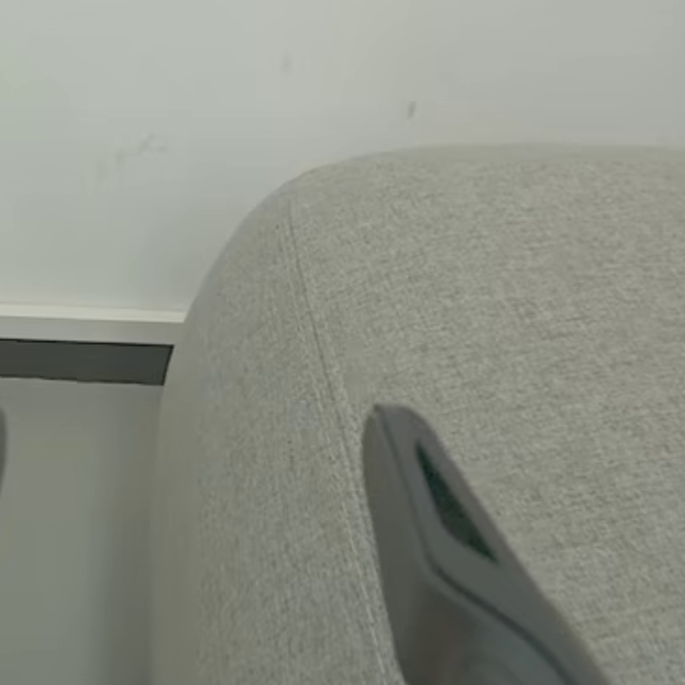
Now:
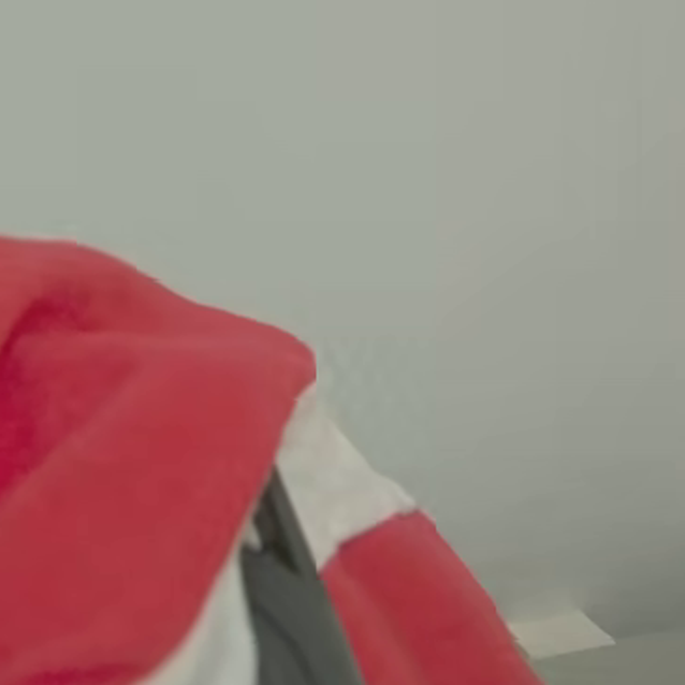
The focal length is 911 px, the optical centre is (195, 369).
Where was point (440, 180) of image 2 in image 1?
out of view
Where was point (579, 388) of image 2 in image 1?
out of view
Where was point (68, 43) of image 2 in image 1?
out of view
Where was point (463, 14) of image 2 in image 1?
out of view
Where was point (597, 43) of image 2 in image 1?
out of view
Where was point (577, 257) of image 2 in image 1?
out of view
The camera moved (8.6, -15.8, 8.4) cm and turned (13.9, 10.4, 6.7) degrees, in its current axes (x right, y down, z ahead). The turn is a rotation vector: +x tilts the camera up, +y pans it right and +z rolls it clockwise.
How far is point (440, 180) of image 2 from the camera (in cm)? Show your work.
In image 1: out of view, so can't triangulate
Depth ≈ 52.8 cm
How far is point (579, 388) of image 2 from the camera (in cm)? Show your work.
In image 1: out of view, so can't triangulate
Depth ≈ 61.8 cm
